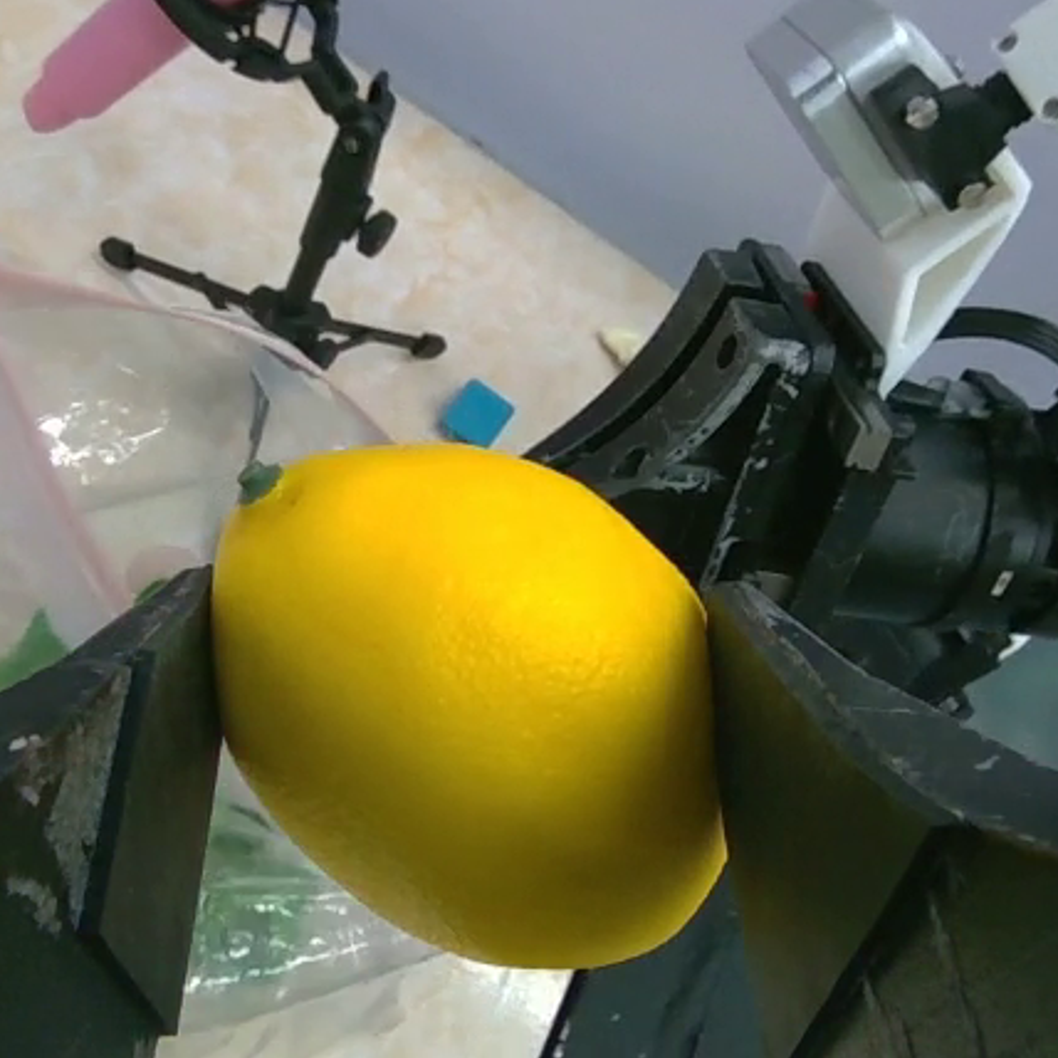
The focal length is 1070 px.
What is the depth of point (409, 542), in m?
0.12
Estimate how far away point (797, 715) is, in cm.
10.2
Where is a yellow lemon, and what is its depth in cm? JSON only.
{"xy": [458, 624], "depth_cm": 11.8}
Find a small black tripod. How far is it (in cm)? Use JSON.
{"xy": [218, 25], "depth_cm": 37.6}
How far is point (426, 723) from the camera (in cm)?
11.6
